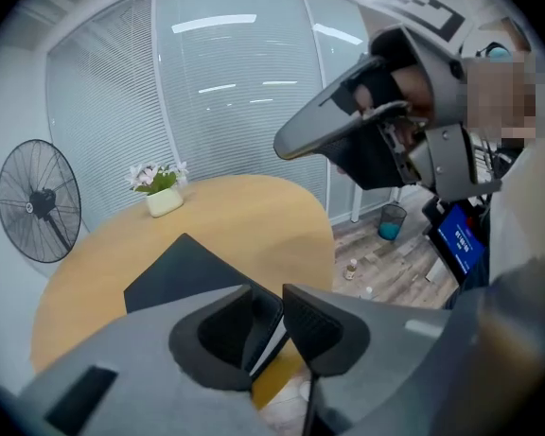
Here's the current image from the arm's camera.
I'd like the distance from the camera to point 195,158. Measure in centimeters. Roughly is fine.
Around 80 cm
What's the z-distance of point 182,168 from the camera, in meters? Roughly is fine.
Around 0.45 m
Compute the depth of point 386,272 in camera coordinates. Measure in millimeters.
Around 888 mm
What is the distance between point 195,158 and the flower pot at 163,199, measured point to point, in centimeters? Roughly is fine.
Around 53 cm
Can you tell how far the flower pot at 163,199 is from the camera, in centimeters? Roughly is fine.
Around 39 cm
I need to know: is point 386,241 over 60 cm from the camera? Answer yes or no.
Yes
